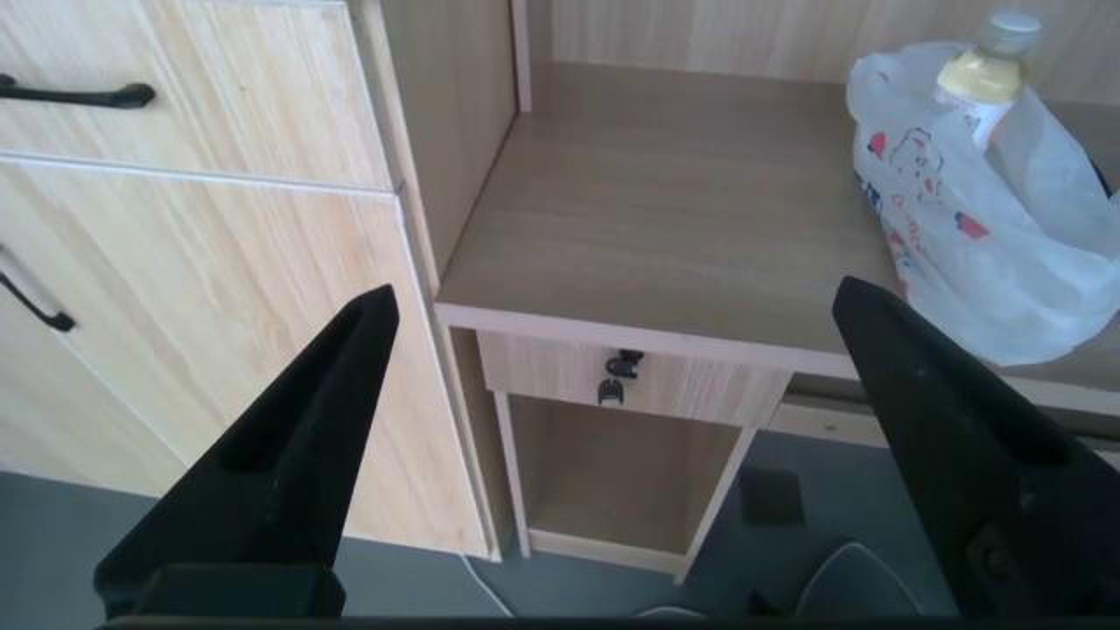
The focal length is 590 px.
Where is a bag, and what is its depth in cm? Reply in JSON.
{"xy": [1001, 219], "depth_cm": 40.7}
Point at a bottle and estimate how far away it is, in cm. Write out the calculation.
Pixel: (982, 79)
Edge pixels: (960, 53), (1021, 91)
Size in the image = sqrt((1021 - 960)^2 + (91 - 53)^2) = 72 px
Physical size ≈ 5.7 cm
Distance from the camera = focal length * physical size / size in the image = 590 * 5.7 / 72 = 46.7 cm
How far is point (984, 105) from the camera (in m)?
0.48
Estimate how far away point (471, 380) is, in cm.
61.4
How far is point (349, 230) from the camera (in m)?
0.44
